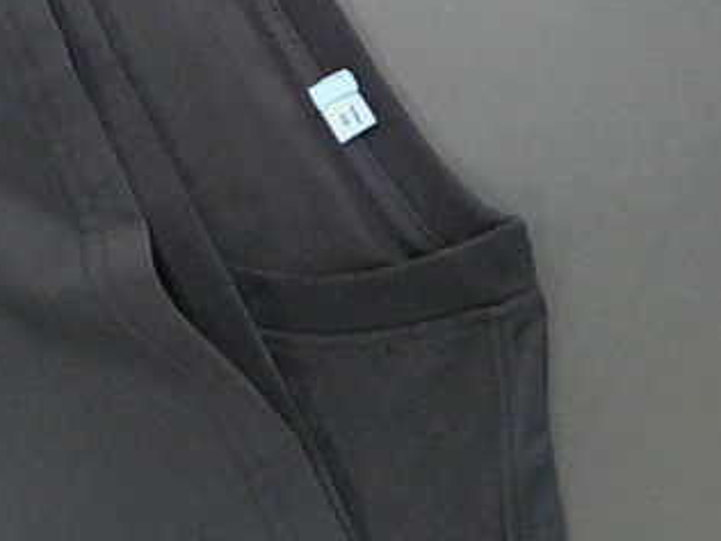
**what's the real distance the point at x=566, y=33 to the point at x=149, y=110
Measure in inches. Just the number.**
4.9

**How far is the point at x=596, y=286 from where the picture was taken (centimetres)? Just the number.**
28.3

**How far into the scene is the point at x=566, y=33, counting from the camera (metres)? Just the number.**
0.285

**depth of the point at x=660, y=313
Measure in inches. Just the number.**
11.0

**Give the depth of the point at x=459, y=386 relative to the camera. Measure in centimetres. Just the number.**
29.0

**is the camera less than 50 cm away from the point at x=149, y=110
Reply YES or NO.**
YES.

